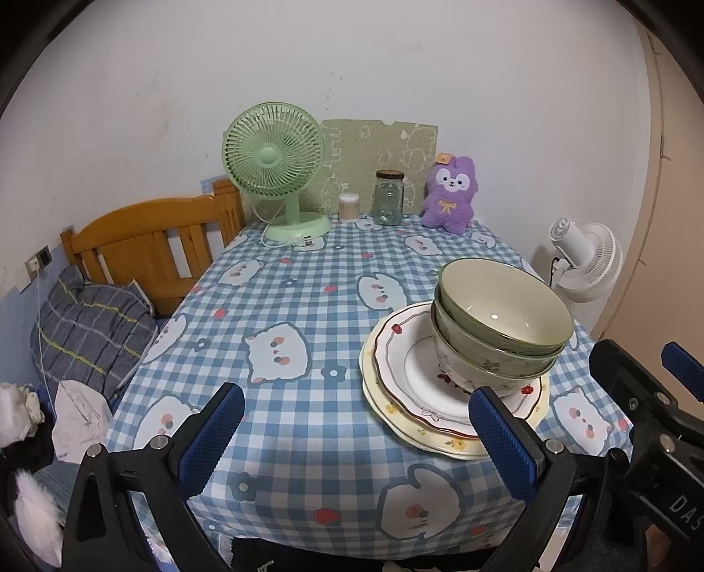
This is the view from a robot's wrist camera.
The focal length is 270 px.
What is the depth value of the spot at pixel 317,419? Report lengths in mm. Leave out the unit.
252
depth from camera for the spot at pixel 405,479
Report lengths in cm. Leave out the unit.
19.9
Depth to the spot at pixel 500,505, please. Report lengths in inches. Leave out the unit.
6.8
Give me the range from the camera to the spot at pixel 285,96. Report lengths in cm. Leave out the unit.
53.1
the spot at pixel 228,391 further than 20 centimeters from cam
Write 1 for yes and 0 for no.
0
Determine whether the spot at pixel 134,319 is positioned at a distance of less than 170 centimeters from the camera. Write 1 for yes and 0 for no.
1
